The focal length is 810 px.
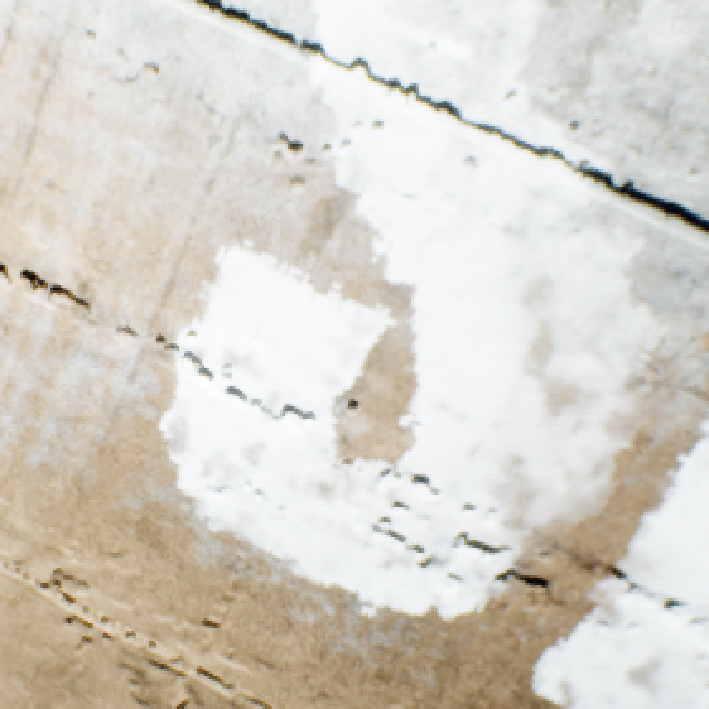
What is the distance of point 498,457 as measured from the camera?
863 millimetres

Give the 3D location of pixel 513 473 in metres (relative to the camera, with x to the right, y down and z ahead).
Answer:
(0.16, 0.13, 0.86)

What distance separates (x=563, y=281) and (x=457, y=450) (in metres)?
0.20

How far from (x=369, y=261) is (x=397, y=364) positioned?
0.11 m

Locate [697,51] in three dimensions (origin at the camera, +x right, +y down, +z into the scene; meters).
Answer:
(0.29, -0.26, 0.80)

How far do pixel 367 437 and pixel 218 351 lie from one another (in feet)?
0.61

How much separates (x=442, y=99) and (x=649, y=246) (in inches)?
9.4

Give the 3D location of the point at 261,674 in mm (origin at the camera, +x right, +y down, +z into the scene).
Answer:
(-113, 382, 922)

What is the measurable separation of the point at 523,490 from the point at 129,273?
48 centimetres

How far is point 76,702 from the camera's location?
949mm

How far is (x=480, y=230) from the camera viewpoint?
83 cm

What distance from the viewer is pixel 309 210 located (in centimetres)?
84

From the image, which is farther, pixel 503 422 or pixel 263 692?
pixel 263 692

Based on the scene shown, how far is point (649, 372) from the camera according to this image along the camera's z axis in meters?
0.84

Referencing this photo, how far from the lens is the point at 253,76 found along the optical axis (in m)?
0.82

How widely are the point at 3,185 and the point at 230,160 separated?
258 mm

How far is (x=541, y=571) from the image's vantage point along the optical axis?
0.88 m

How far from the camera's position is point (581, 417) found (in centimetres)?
85

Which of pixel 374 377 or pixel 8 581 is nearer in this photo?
pixel 374 377

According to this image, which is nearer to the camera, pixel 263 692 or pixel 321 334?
pixel 321 334

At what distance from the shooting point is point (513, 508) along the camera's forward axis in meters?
0.87
